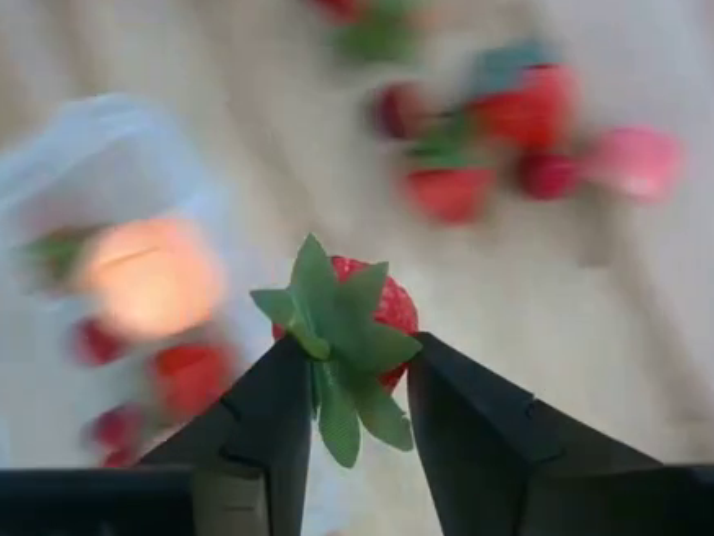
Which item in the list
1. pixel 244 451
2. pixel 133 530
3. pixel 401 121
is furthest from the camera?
pixel 401 121

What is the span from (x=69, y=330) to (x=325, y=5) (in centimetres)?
20.1

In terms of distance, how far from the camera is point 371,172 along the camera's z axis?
22.3 centimetres

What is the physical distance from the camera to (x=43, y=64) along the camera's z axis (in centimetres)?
24.7

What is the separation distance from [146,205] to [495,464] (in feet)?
0.721

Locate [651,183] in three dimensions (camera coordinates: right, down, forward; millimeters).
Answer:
(100, -29, 188)

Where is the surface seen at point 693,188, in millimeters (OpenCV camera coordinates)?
(122, -29, 200)

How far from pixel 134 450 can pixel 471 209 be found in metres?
0.199

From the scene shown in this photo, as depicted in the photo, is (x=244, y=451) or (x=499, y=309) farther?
(x=499, y=309)

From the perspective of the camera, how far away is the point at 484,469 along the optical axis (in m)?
0.072

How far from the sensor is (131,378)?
10.38 inches

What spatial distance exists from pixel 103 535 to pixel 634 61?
0.220 m

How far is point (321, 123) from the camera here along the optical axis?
0.224 m

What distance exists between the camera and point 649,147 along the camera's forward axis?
0.186 meters

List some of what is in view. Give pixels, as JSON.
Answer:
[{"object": "strawberry", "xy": [363, 304]}]

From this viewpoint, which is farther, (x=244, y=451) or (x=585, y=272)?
(x=585, y=272)

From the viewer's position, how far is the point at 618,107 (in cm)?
20.0

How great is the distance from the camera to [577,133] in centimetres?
20.4
